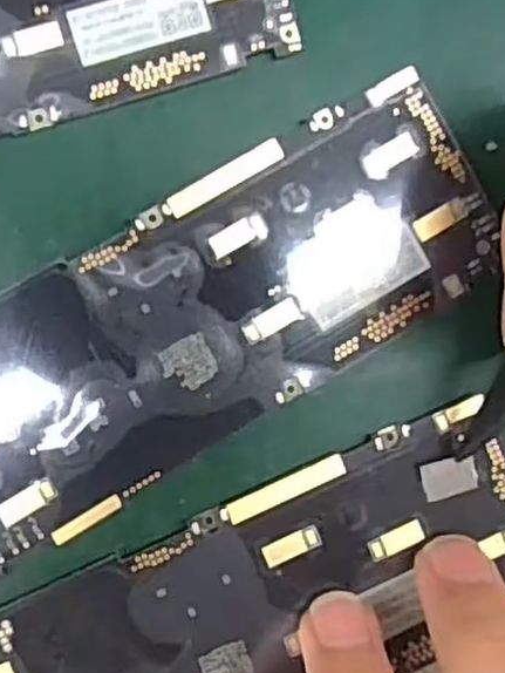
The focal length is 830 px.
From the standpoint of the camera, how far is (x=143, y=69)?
15.3cm

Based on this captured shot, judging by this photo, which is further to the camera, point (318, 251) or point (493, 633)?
point (318, 251)

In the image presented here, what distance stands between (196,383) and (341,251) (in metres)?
0.04

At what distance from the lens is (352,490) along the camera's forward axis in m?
0.16

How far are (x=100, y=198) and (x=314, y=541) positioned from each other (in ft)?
0.25

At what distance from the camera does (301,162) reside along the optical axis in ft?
0.52

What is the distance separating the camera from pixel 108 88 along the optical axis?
152 mm

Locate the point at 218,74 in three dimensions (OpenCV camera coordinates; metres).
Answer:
(-0.006, -0.050, 0.156)

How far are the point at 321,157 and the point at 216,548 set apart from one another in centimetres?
7.7

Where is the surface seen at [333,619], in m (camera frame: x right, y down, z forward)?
(0.015, 0.052, 0.154)

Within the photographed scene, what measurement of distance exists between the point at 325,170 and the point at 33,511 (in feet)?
0.28

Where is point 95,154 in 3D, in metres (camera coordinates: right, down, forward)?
(-0.030, -0.034, 0.154)

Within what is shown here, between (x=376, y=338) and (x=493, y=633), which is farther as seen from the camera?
(x=376, y=338)

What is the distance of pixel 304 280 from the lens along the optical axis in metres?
0.16

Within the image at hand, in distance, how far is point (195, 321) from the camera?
155 mm

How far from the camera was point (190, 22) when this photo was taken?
154 millimetres

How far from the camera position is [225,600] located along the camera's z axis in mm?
157

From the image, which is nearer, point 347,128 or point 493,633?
point 493,633

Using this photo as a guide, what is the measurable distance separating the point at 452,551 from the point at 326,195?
7.1 centimetres

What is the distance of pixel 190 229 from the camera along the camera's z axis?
0.509 ft

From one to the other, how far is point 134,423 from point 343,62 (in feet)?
0.27
